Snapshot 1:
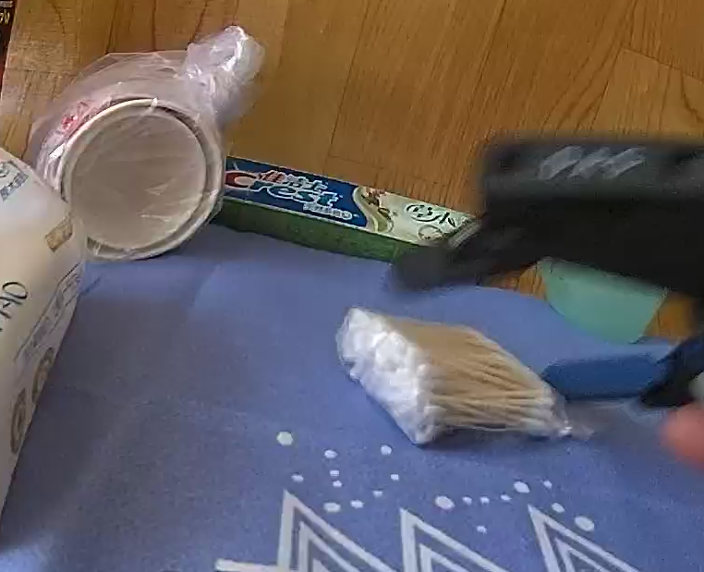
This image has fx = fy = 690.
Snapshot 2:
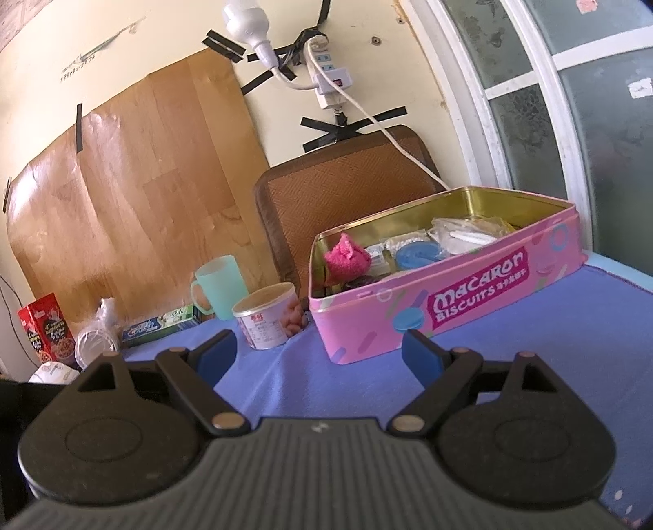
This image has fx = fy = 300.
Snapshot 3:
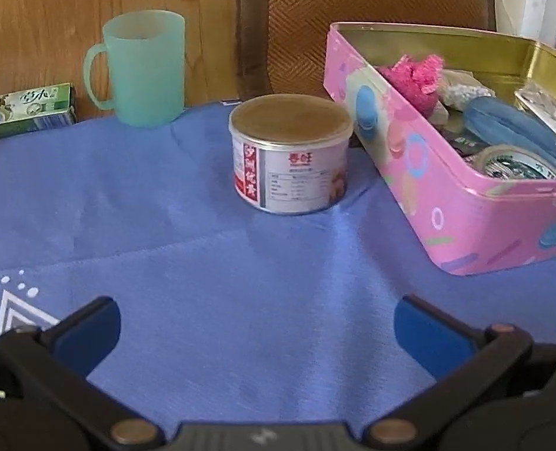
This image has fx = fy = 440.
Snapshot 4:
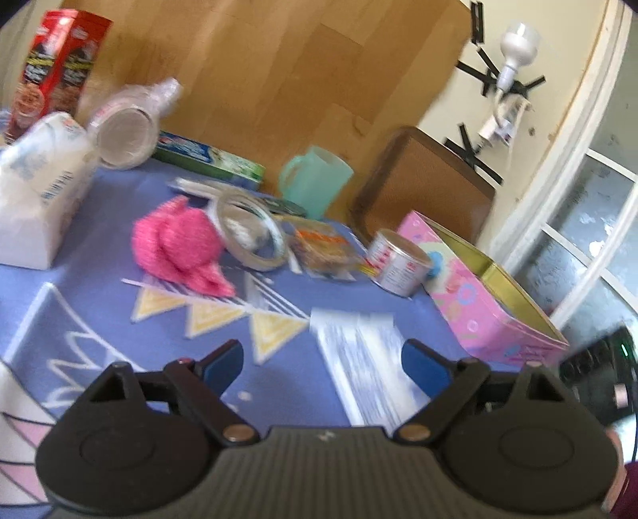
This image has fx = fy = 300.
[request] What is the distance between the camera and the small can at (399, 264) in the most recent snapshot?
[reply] 13.5 inches
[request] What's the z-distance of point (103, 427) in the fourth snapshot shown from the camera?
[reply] 1.9 inches
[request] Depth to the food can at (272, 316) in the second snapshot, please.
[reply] 13.4 inches
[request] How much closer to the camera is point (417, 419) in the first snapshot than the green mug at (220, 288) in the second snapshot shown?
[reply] 11.0 inches
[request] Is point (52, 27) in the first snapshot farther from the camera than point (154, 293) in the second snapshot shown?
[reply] nope
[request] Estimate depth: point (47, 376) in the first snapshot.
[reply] 8.5 inches
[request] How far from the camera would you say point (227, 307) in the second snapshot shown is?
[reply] 20.4 inches
